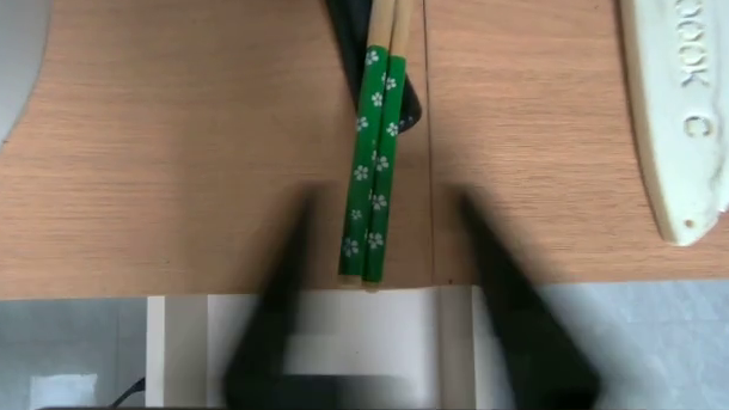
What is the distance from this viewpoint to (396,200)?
148 millimetres

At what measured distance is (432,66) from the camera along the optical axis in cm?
15.4

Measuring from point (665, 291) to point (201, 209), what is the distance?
1.137m

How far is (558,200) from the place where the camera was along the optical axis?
0.153 m

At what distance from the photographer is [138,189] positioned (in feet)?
0.469

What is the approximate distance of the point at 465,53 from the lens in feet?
0.511

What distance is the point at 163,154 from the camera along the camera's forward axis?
0.474ft

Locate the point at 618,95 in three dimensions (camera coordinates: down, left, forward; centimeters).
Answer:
(-4.4, -10.2, 15.8)

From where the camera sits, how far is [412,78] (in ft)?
0.496

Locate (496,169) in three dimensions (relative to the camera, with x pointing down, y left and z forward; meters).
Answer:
(-0.014, -0.051, 0.152)

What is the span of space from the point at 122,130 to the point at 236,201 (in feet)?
0.165

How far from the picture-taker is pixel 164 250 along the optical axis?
0.143 m

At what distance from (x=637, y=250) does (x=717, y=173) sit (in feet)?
0.138

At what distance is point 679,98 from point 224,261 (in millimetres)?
185

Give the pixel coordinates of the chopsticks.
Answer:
[371, 166]
